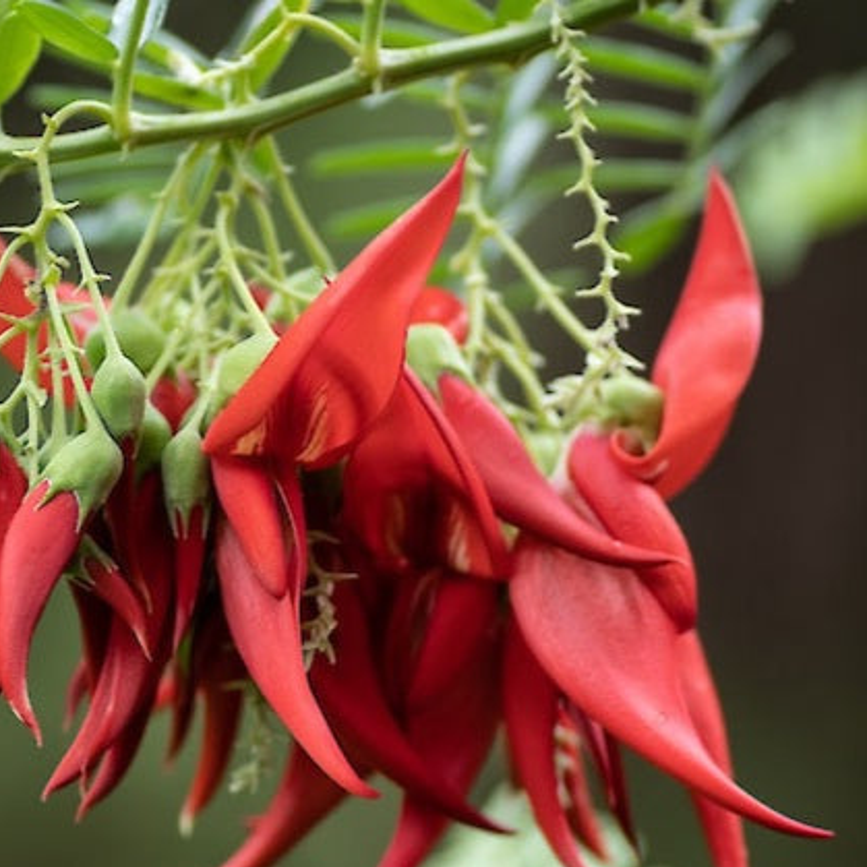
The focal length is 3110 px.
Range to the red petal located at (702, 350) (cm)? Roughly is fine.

Approximately 38 centimetres.

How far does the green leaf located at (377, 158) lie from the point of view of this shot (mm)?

Maybe 475 millimetres.

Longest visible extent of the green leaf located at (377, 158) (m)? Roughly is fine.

I'd guess 0.02 metres.

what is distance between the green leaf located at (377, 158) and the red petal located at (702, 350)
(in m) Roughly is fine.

Around 0.10 metres.

